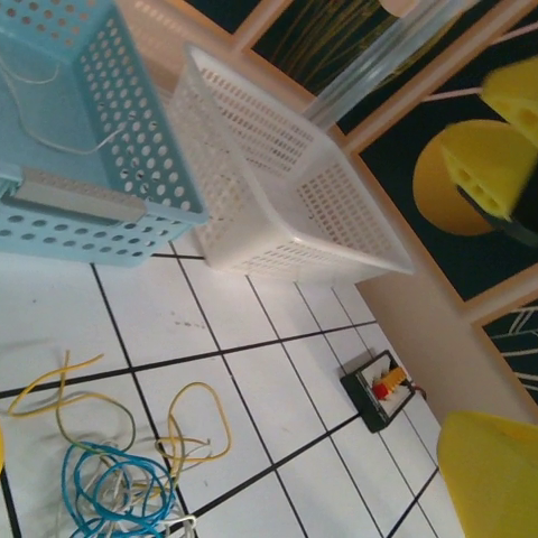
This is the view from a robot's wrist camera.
Which side of the image has the blue basket near (24, 139) in it, right or left?
Answer:
Left.
Say someone nudges the blue basket near (24, 139) straight toward the middle of the picture. Would it slide right or left?
Answer:
Right.
